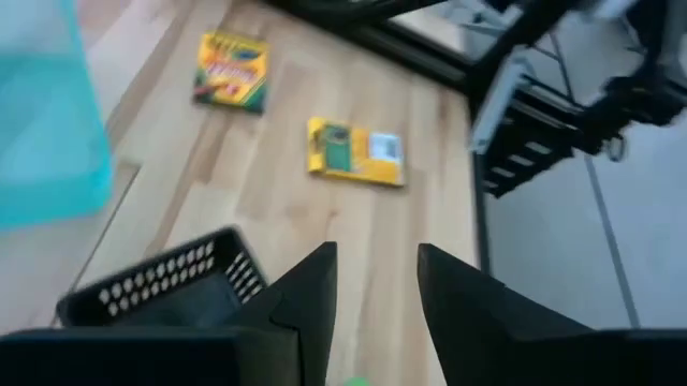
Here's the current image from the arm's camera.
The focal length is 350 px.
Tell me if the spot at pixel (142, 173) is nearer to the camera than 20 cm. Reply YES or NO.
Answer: NO
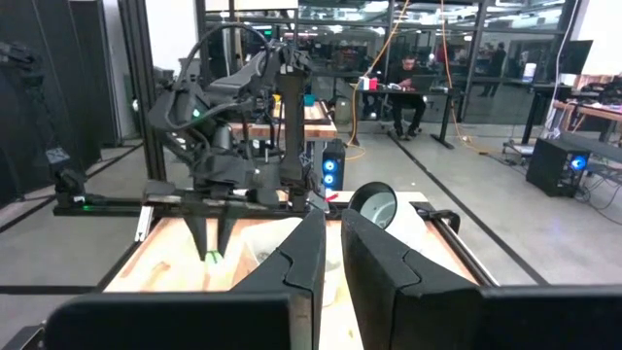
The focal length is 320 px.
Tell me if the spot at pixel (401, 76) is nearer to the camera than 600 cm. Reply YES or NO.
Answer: YES
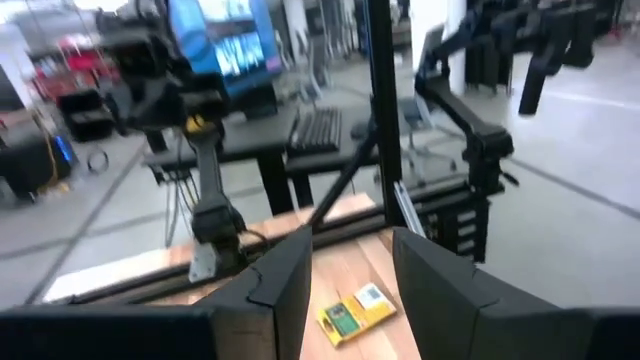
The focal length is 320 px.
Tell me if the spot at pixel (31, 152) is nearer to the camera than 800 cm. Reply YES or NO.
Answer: YES
